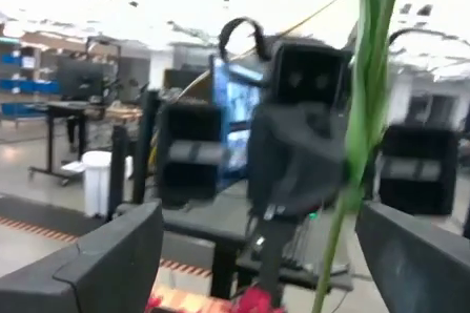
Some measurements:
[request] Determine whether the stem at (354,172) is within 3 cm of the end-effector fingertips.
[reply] No
